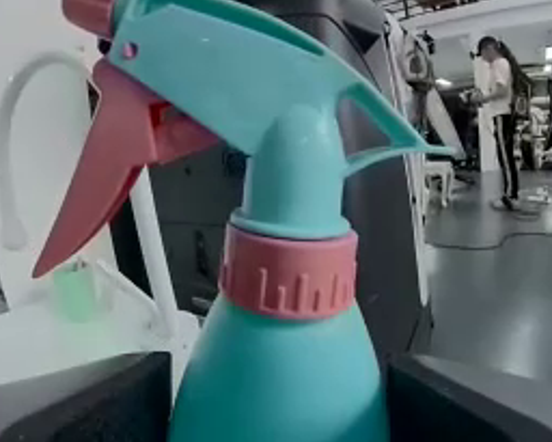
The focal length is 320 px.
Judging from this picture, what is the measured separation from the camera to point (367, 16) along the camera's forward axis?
0.461 m

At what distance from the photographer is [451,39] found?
15.947 ft

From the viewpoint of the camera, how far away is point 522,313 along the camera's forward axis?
3.813 feet

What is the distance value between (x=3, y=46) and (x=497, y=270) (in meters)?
2.154

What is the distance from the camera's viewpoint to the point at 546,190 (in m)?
2.991

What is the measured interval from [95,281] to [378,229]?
492mm

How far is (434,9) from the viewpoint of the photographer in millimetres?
4958

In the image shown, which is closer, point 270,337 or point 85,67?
point 270,337

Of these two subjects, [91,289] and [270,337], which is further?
[91,289]

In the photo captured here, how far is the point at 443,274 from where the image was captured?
1.671 m

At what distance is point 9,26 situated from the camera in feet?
1.494

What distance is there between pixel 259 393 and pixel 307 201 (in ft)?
0.170

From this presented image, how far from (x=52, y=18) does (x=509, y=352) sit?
1636 millimetres

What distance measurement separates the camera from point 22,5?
461 millimetres

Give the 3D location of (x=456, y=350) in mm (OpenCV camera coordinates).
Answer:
(659, 488, 1079)

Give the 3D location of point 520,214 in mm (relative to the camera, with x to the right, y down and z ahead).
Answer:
(2101, -19, 2400)

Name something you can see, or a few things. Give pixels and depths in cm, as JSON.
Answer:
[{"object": "spray bottle", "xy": [281, 432], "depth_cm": 7.7}]

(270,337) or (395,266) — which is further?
(395,266)
